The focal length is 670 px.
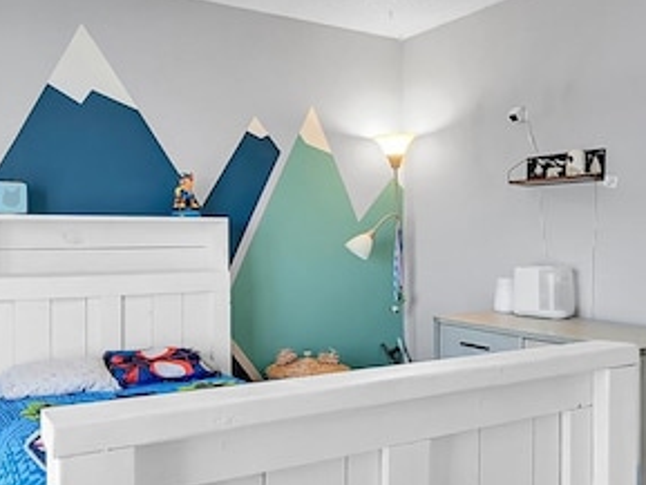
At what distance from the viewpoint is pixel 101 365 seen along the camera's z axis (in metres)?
2.66

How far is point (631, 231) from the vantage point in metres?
2.78

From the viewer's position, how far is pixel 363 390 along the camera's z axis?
0.93 m

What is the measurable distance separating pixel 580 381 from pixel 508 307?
1.94m

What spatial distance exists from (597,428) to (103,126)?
2.48 metres

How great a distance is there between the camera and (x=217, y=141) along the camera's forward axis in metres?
3.31

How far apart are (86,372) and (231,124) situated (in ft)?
4.67

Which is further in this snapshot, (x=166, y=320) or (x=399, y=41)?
(x=399, y=41)

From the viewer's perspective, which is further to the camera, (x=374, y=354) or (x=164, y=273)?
(x=374, y=354)

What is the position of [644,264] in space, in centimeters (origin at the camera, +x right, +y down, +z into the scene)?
(127, 9, 273)

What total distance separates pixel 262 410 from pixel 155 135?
8.24 ft

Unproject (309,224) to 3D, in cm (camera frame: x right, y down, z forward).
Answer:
(-8, -10, 360)

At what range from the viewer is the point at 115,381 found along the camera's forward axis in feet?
8.51

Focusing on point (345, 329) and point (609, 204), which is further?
point (345, 329)

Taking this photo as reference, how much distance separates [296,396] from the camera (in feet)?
2.89

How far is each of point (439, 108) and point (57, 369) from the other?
2.35m

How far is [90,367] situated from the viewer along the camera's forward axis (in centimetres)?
262

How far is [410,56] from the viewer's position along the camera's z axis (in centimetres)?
388

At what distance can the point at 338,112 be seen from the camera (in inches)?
146

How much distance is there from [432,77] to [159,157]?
1.58 metres

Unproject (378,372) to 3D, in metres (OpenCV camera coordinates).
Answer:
(0.08, 0.19, 0.98)
